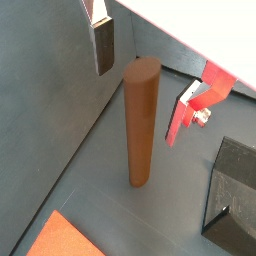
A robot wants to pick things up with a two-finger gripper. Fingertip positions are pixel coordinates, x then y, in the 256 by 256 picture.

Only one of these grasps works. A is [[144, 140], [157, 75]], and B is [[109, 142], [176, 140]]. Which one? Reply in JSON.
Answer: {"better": "A", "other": "misses"}

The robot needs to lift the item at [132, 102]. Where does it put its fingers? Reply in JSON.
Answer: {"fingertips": [[114, 103], [168, 105]]}

